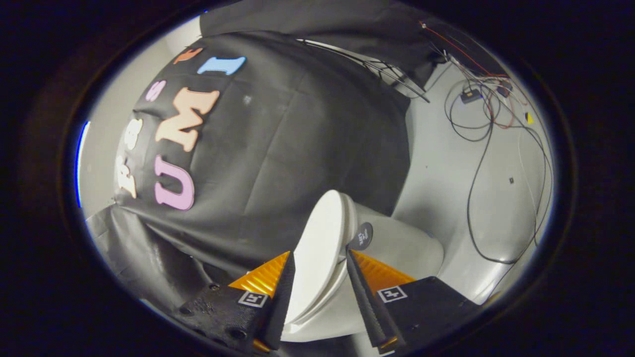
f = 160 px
In three-dimensional space, how far apart are point (314, 78) and the black cloth wall at (297, 148)? Tell me briefly. -> Close to 0.361 m.
From this vantage point, how far off is point (219, 260)? Tell me briefly. -> Around 0.541 m.
Depth to the black cloth wall at (297, 148), please. Tell me briefly. -> I'd say 0.540 m.
